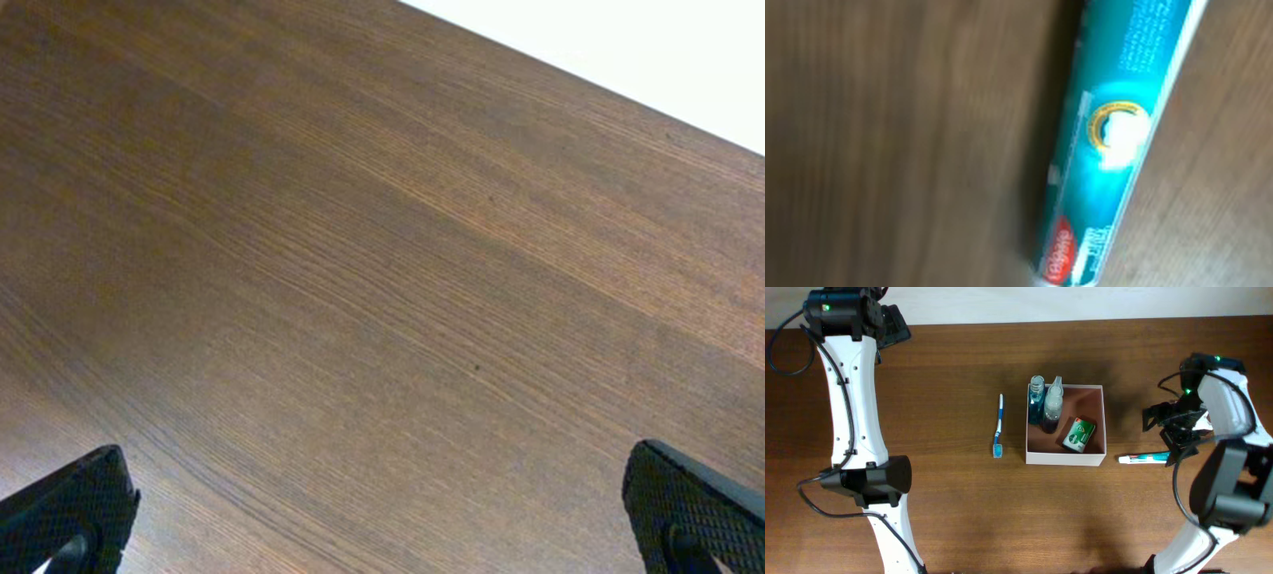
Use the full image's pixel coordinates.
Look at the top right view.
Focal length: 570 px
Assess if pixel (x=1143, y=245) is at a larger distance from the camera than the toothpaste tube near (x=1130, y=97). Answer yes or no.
Yes
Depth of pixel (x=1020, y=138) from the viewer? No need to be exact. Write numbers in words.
Sixteen centimetres
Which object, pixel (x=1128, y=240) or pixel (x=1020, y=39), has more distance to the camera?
Pixel (x=1128, y=240)
